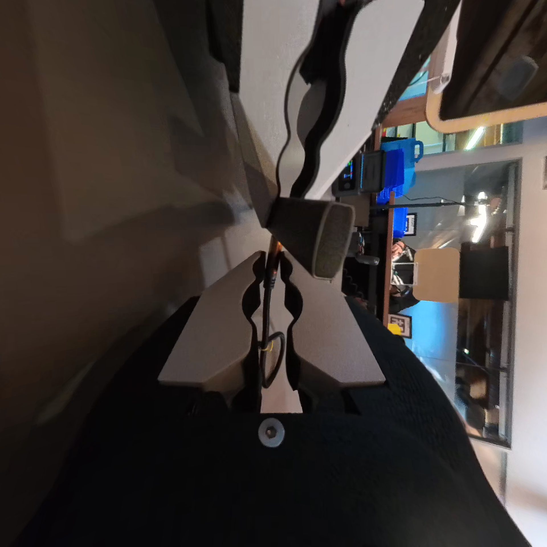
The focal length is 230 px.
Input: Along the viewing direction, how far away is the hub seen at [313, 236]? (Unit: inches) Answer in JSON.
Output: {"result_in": 3.0}
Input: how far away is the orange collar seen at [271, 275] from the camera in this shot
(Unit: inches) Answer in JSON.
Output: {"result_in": 5.4}
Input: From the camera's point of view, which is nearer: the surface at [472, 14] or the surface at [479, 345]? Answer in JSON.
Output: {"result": "surface at [472, 14]"}
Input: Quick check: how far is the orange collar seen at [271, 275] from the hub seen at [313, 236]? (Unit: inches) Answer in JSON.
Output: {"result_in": 2.5}
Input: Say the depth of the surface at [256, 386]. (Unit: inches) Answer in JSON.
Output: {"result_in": 7.0}
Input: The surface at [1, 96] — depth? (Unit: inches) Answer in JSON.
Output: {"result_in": 2.3}
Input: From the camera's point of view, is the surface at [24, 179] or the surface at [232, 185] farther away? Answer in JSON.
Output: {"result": "surface at [232, 185]"}
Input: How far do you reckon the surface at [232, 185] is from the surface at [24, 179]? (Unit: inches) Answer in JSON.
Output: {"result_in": 4.0}
